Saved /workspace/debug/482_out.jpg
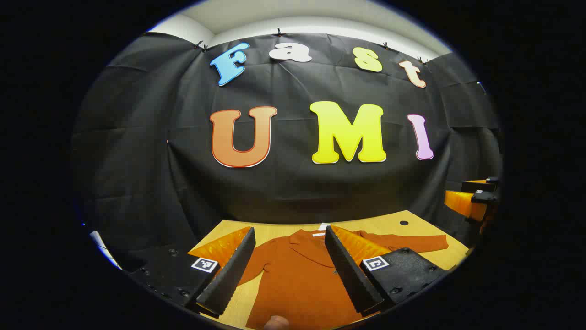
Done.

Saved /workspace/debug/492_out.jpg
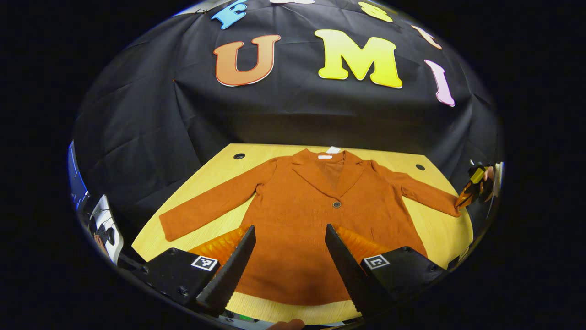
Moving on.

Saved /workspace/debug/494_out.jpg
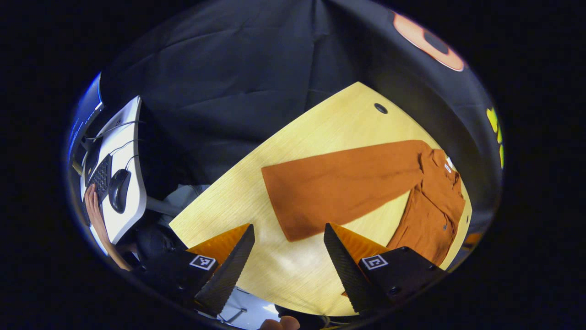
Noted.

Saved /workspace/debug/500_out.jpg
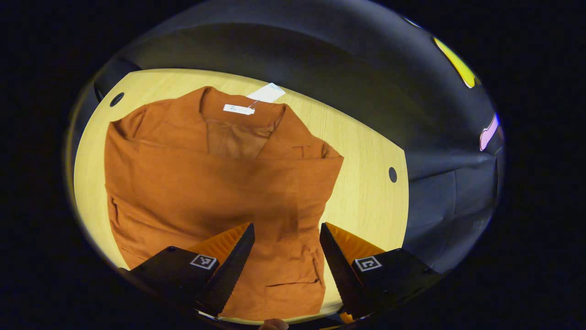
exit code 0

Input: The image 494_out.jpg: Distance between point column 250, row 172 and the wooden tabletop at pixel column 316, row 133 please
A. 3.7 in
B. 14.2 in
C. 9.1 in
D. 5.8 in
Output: D
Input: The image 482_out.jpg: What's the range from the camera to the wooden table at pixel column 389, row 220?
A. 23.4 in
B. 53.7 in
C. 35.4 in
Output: A
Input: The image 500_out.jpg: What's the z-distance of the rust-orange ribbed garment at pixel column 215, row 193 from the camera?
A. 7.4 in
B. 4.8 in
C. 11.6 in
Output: A
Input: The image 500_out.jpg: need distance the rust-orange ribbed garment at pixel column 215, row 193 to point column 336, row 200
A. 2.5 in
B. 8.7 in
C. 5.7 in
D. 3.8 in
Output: B
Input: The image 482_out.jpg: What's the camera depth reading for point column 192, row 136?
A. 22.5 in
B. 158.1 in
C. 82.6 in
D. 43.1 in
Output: A
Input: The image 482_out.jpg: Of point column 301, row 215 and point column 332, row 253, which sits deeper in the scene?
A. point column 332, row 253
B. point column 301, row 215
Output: B
